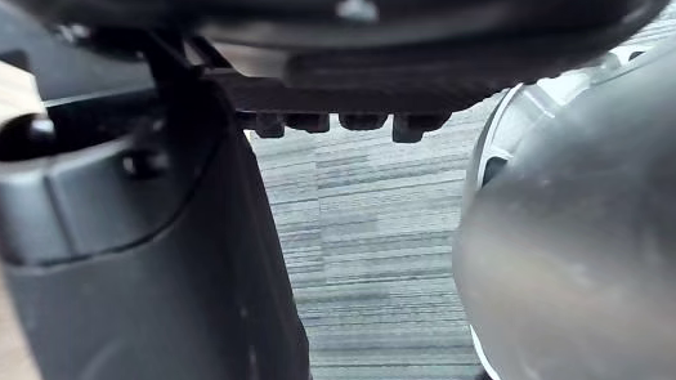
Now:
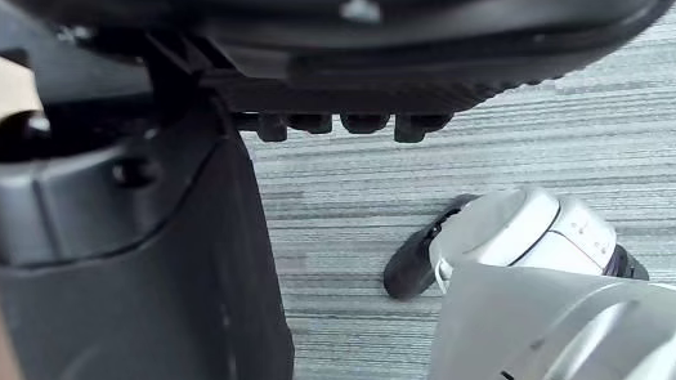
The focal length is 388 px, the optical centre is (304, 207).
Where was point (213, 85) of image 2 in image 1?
on the gripper
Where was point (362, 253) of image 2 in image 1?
[440, 207]
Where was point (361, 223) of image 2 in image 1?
[435, 177]
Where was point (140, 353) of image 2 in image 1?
moved
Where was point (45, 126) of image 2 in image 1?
on the gripper
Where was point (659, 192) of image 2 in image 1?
out of view
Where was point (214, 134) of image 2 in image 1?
on the gripper
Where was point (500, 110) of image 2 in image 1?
hidden
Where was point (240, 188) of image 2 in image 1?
on the gripper
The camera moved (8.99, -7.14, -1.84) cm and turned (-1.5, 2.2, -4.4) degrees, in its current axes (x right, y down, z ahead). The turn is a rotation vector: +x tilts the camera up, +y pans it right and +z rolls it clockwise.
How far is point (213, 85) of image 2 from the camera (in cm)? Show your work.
Match in image 1: it moves with the camera, so can't triangulate
Depth: about 6.3 cm
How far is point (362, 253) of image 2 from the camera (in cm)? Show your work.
Match in image 1: (440, 207)
Lens distortion: small
Without the rotation = (440, 207) rotated by (1.5, -2.2, 4.4) degrees = (423, 207)
Disparity in x = 423 - 362 = 61 px
Pixels from centre = 423 - 304 = 119 px
Depth = (focal length * move right - pixels from centre * move ahead) / disparity = (388 * 8.99 - 119 * (-1.84)) / 61 = (3488.12 - (-218.96)) / 61 = 3707.08 / 61 = 60.8 cm
